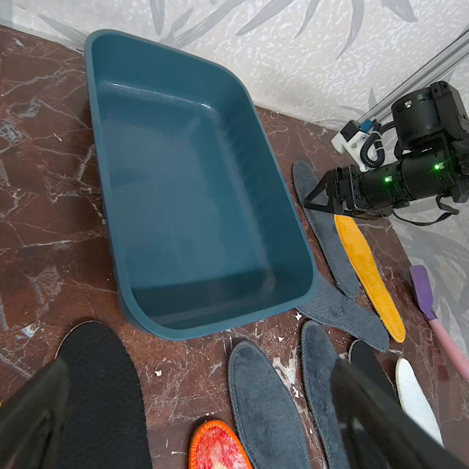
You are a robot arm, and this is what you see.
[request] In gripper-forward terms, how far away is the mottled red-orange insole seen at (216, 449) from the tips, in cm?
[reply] 8.4 cm
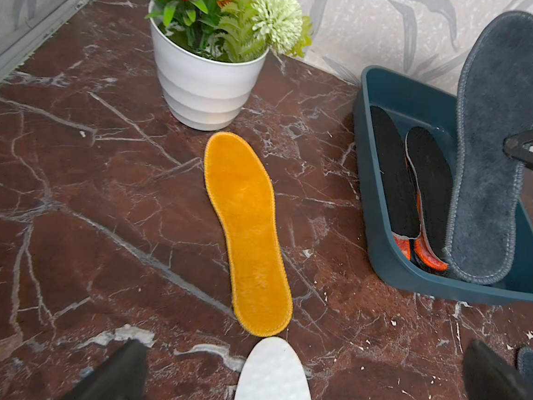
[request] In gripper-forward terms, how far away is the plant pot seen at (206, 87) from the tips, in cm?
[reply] 27.9 cm
